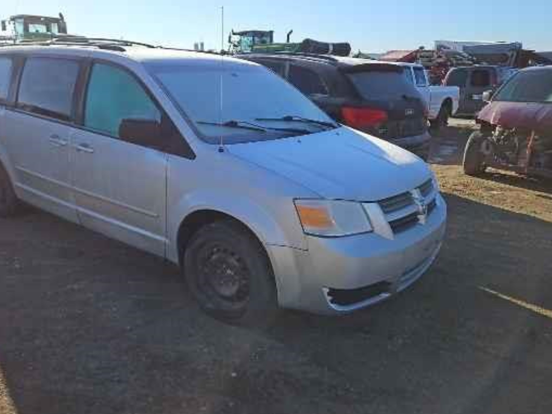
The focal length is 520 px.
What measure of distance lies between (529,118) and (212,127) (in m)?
5.59

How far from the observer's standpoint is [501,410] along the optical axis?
275 centimetres

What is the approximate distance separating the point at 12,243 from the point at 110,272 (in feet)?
3.91

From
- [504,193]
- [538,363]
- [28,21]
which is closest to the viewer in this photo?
[538,363]

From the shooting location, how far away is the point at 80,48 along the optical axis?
4.27m

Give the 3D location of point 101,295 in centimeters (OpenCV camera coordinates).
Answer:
(-128, 65, 382)

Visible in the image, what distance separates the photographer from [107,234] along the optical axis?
4.04m

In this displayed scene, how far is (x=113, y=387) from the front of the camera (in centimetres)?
280

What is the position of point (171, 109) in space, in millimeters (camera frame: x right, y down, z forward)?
(-710, -665, 3509)

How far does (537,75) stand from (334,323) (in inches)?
257

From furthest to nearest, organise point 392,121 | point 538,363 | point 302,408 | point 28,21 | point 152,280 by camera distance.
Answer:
point 28,21 > point 392,121 > point 152,280 > point 538,363 > point 302,408

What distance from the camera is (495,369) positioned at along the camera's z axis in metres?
3.11

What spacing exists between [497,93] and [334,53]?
372 inches

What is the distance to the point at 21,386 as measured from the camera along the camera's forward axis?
2.78m

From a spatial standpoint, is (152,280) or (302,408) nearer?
(302,408)

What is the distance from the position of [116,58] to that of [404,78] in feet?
14.1

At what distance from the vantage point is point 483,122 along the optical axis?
27.0 feet

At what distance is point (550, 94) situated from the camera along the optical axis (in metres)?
7.78

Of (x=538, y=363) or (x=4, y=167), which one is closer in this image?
(x=538, y=363)

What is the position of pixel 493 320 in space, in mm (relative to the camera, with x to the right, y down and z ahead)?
(1515, 788, 3693)

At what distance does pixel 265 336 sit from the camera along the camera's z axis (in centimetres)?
332

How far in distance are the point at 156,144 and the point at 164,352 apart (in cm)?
136

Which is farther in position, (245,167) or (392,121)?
(392,121)
